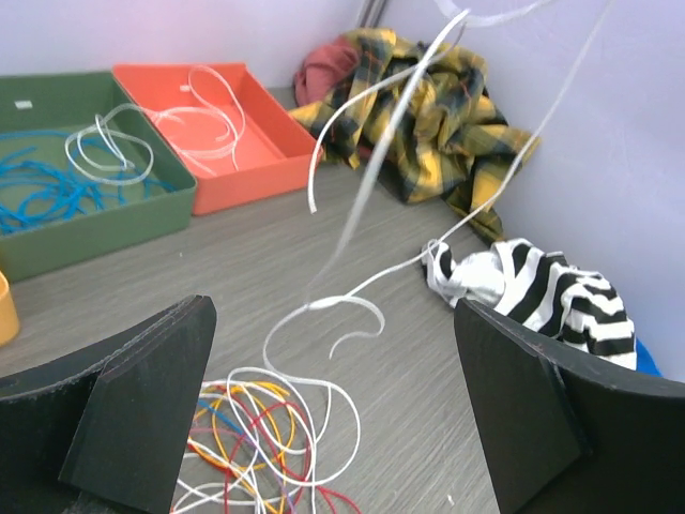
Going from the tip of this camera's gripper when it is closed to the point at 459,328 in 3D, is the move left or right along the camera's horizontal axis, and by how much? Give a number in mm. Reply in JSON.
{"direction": "right", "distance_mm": 44}

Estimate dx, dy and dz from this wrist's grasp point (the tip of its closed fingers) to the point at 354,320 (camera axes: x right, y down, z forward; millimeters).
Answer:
(16, 48, 306)

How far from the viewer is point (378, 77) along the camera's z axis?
557mm

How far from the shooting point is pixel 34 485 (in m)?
0.07

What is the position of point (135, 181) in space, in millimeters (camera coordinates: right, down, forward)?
(-231, -86, 463)

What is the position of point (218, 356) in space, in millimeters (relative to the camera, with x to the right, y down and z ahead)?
(-111, 86, 373)

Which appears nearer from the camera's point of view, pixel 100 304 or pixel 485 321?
pixel 485 321

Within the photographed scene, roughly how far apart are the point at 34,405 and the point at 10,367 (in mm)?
321

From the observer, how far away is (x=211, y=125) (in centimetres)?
58.2

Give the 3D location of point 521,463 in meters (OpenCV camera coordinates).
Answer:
(0.042, 0.048, 0.097)

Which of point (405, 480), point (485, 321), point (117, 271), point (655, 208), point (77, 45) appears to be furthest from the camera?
point (655, 208)

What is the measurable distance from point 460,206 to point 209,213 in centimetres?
39.0

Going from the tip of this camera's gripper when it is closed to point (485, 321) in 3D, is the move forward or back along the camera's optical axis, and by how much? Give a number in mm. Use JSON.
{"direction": "back", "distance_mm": 28}

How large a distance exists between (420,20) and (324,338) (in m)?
0.54

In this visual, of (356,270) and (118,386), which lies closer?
(118,386)

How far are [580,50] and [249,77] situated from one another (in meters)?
0.44

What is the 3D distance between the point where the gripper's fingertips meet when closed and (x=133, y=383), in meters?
0.07

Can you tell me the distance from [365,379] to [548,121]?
0.45 metres

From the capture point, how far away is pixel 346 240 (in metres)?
0.53

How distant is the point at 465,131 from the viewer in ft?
1.94

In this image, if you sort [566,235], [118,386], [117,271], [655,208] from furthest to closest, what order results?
[566,235]
[655,208]
[117,271]
[118,386]

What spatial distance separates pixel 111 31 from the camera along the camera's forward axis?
479 millimetres

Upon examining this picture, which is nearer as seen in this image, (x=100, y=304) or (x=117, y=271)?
(x=100, y=304)

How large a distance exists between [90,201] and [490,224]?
0.52 meters

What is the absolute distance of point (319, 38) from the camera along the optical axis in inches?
27.44

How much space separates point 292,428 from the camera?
352mm

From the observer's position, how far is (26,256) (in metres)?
0.33
